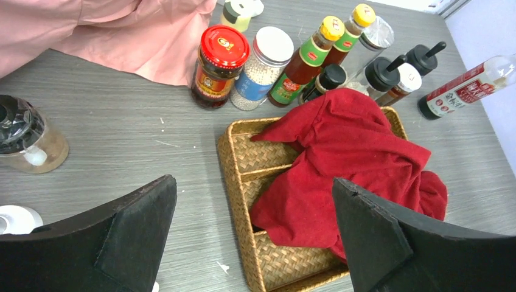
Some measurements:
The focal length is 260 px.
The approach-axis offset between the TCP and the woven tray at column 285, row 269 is 35 millimetres.
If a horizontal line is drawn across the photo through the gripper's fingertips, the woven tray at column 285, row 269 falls below it.
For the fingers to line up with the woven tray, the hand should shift 46 millimetres right.
